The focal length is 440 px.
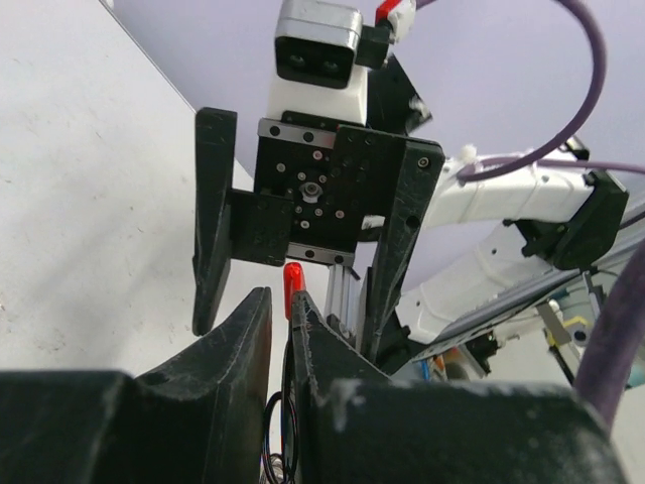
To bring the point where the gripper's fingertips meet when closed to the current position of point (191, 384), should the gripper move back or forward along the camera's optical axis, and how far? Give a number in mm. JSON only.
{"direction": "back", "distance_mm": 79}

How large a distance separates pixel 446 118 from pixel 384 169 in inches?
22.89

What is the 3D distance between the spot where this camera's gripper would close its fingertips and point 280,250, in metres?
0.138

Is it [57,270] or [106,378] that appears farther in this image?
[57,270]

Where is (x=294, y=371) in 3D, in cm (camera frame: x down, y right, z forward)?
(2.3, -0.5, 7.9)

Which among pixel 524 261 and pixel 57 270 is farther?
pixel 524 261

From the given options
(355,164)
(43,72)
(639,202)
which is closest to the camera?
(355,164)

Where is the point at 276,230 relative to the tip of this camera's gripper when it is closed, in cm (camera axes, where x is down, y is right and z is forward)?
(-2.6, -1.6, 13.0)

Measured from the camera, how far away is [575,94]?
2.459 feet

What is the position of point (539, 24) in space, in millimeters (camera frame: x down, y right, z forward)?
(-342, 341, 706)

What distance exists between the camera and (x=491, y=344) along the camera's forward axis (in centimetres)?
153.9

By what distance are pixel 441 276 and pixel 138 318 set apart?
0.376 metres

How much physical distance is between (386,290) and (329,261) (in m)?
0.069

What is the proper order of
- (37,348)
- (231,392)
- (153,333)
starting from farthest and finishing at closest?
(153,333) → (37,348) → (231,392)

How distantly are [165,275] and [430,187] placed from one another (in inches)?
13.14

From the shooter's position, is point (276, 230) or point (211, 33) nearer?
point (276, 230)

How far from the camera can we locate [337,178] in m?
0.266

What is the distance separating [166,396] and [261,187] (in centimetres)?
24.4

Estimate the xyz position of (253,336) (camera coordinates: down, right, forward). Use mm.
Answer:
(22, -16, 99)

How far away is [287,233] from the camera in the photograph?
278 mm

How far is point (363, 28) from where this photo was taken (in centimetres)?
22.4

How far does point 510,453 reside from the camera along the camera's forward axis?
3.0 centimetres

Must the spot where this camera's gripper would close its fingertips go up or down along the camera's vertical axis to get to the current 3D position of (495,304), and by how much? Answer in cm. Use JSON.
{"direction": "down", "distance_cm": 9.3}

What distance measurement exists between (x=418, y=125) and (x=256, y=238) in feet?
0.471

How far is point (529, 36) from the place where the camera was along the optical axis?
71.6 cm

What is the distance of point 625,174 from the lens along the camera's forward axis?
766 mm

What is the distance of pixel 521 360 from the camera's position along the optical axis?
2.645m
